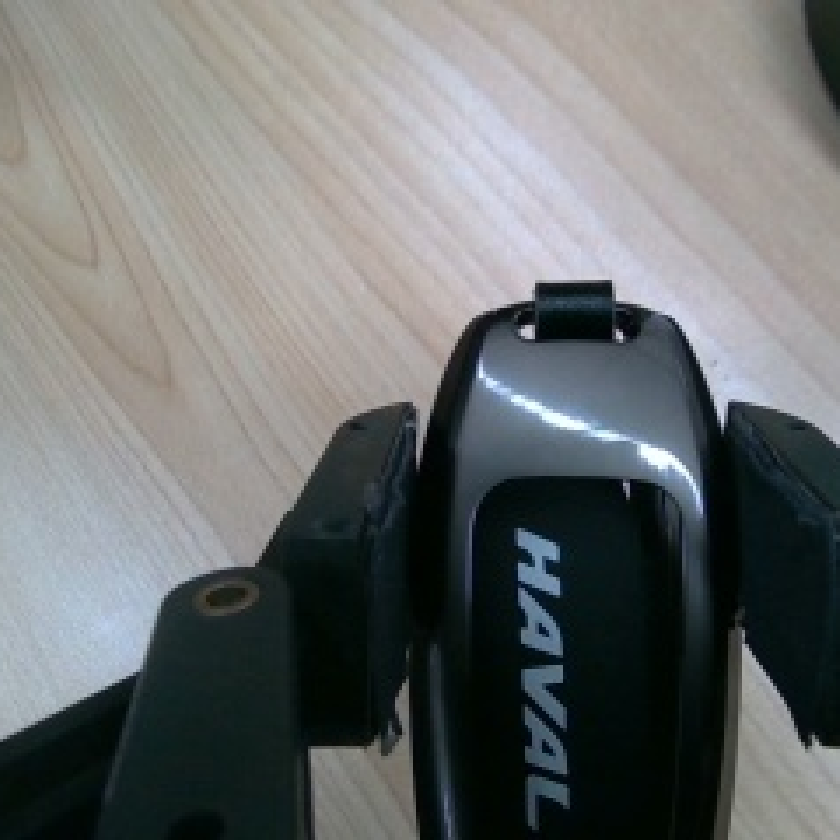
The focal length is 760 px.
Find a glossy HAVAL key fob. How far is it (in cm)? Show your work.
Pixel: (575, 642)
Edges: (415, 558), (730, 562)
Span in pixels = √((730 − 415)² + (562 − 558)²) = 315 px
Physical span ≈ 3.5 cm
Depth = focal length × physical span / span in pixels = 760 × 3.5 / 315 = 8.4 cm
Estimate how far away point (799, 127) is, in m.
0.18
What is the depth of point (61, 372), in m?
0.19
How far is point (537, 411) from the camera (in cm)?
8.7
